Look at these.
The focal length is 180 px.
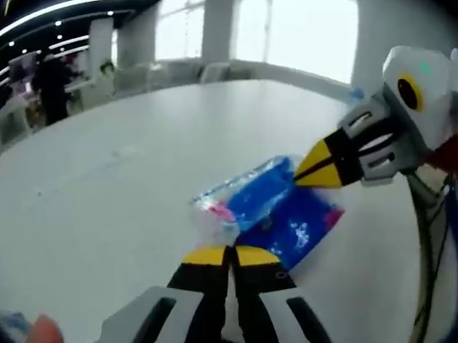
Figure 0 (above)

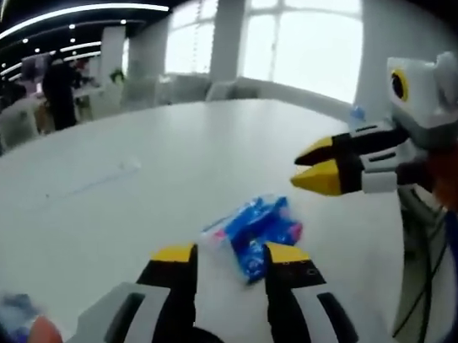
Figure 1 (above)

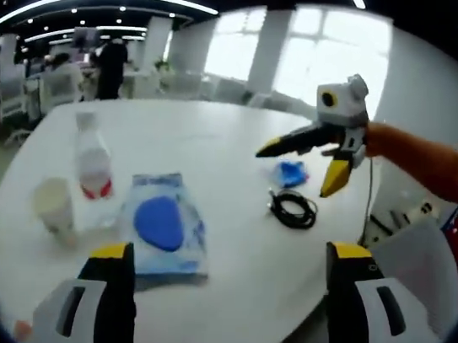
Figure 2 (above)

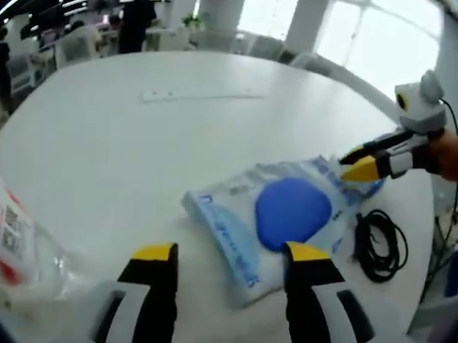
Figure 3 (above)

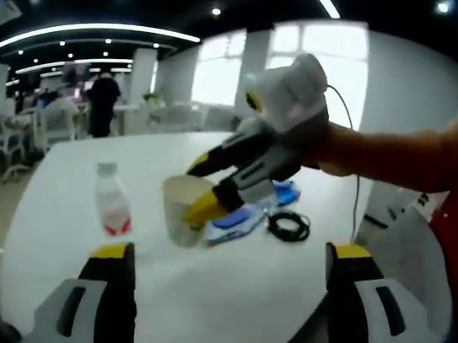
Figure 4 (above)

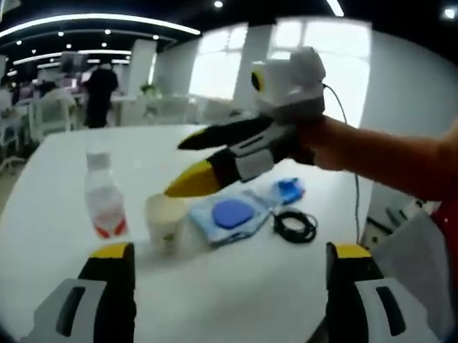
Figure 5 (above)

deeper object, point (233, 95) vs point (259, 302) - point (233, 95)
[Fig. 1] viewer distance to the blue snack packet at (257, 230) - 0.231 metres
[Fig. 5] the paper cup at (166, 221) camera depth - 0.236 metres
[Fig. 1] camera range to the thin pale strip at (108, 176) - 0.333 metres
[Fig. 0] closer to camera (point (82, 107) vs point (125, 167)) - point (125, 167)
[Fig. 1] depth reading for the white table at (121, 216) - 0.250 metres
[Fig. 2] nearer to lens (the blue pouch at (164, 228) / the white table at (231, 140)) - the blue pouch
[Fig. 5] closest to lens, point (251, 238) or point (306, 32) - point (251, 238)
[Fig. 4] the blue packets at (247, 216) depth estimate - 0.430 metres
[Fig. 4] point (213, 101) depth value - 3.935 metres
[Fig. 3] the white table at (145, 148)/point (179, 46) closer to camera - the white table at (145, 148)
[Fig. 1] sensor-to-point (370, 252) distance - 0.220 metres
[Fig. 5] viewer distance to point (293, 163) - 0.872 metres
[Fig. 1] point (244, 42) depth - 2.224 metres
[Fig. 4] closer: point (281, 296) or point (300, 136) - point (300, 136)
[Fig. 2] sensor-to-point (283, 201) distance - 0.406 metres
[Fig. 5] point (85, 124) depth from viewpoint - 2.084 metres
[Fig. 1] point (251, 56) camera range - 2.270 metres
